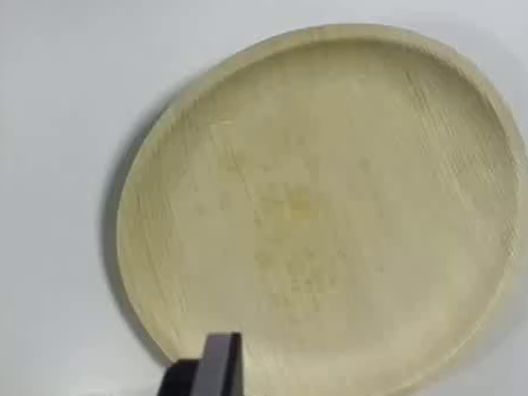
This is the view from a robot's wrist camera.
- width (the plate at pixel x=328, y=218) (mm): 257
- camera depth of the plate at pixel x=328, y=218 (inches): 19.2
